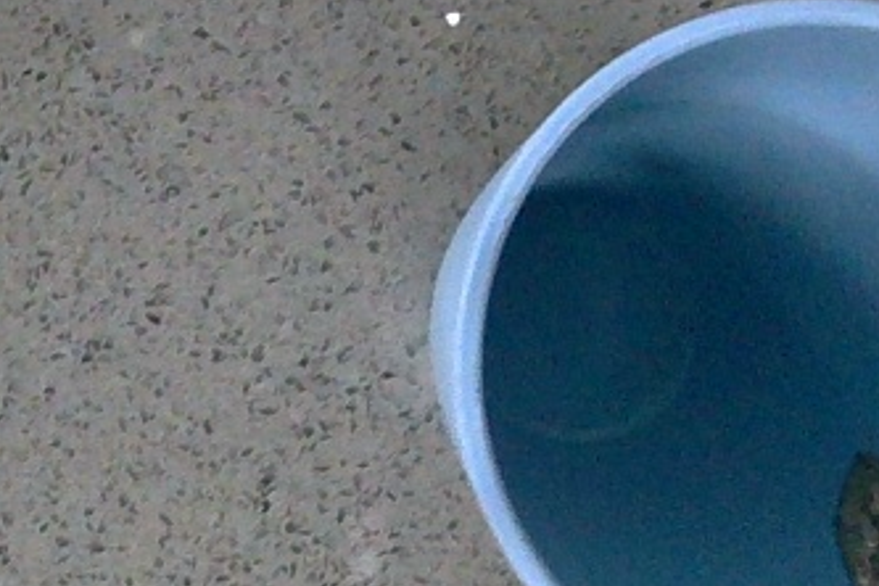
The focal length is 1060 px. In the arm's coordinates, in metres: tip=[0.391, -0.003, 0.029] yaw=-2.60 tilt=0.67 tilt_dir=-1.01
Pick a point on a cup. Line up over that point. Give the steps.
Cup: pixel (618, 331)
Going straight down, the gripper lands at: (333, 462)
Offset right in the image ≈ 0.057 m
Offset up in the image ≈ 0.027 m
Image right, in the arm's axes = (cos(yaw), sin(yaw)) = (cos(-2.60), sin(-2.60)) = (-0.857, -0.516)
Image up, in the arm's axes = (-sin(yaw), cos(yaw)) = (0.516, -0.857)
Move = offset right × image right + offset up × image up = 0.057 × (-0.857, -0.516) + 0.027 × (0.516, -0.857) = (-0.035, -0.053) m
New position = tip + move = (0.391, -0.003) + (-0.035, -0.053) = (0.356, -0.056) m
Distance to move = √((-0.035)² + (-0.053)²) = 0.064 m
Lined up already (within 0.02 m)? 0.064 ≥ 0.02, so no
